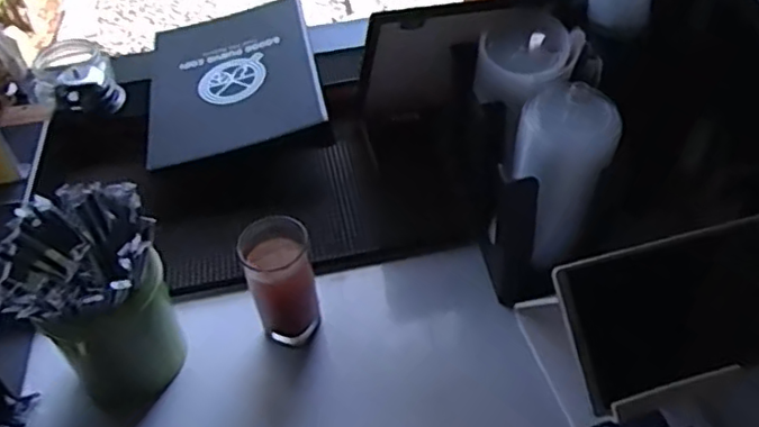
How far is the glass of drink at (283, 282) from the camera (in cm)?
70.4
